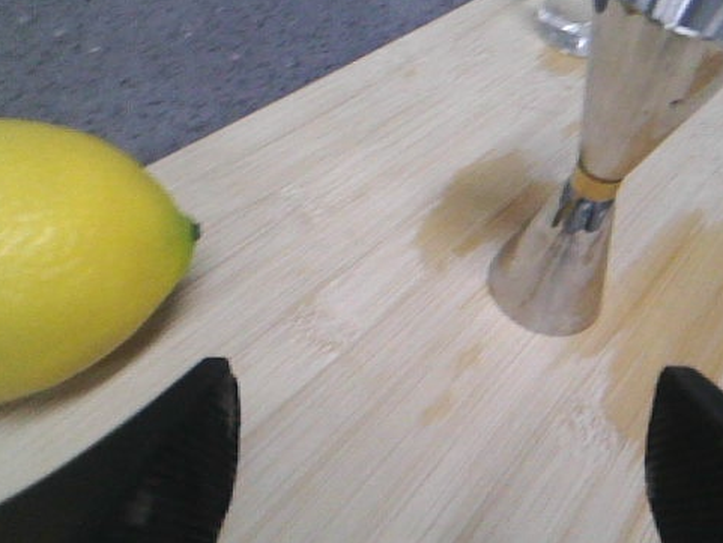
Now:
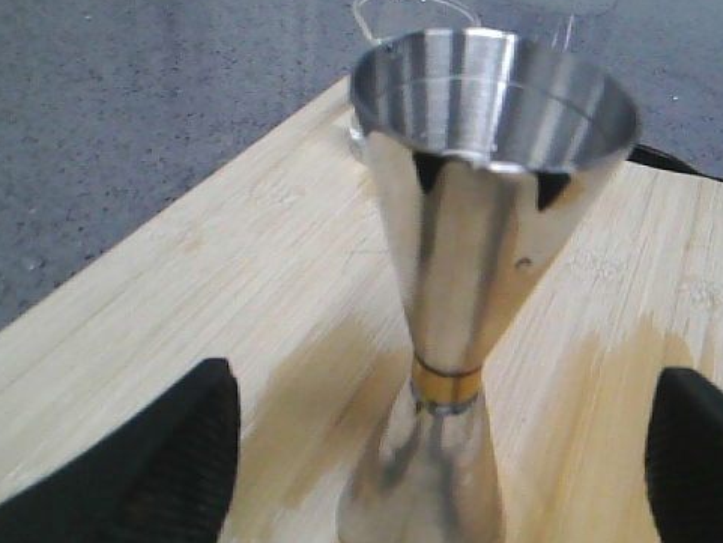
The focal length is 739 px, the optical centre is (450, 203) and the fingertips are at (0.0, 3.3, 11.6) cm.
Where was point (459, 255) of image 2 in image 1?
[630, 90]
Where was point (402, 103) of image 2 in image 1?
out of view
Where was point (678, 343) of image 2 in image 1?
out of view
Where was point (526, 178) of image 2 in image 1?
[697, 42]
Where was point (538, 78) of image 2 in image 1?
out of view
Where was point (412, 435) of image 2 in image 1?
[560, 219]
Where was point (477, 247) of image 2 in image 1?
[643, 86]
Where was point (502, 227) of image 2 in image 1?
[670, 73]
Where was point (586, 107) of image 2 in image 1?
out of view
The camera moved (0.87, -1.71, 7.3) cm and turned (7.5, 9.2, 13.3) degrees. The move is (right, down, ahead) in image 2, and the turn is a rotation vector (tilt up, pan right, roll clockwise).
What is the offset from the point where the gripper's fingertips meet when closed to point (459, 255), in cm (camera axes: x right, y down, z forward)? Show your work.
In image 1: (630, 90)
Lens distortion: small
Corrected for the turn = (630, 90) rotated by (-7.5, -9.2, -13.3) degrees = (489, 165)
Disparity in y = 165 − 255 = -90 px
Pixels from centre = 165 − 203 = -38 px
Depth = (focal length × move down − pixels from centre × move ahead) ÷ disparity = (739 × (-1.71) − (-38) × 7.3) ÷ (-90) = (-1263.69 − (-277.4)) ÷ (-90) = -986.29 ÷ (-90) = 11.0 cm
Right of the camera = (x − centre x) × depth ÷ focal length = (459 − 450) × 11.0 ÷ 739 = 0.1 cm
Down from the camera = (y − centre y) × depth ÷ focal length = (255 − 203) × 11.0 ÷ 739 = 0.8 cm
From the fingertips = (right, down, depth) − fingertips = (0.1, 0.8, 11.0) − (0.0, 3.3, 11.6) = (0.1, -2.5, -0.6) cm
Between the fingers? no
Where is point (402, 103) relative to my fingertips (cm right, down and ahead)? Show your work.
In image 1: out of view, so can't triangulate
Depth by eye ≈ 13.2 cm
Right of the camera = (x − centre x) × depth ÷ focal length = (402 − 450) × 13.2 ÷ 739 = -0.9 cm
Down from the camera = (y − centre y) × depth ÷ focal length = (103 − 203) × 13.2 ÷ 739 = -1.8 cm
From the fingertips = (right, down, depth) − fingertips = (-0.9, -1.8, 13.2) − (0.0, 3.3, 11.6) = (-0.9, -5.1, 1.6) cm
Between the fingers? no
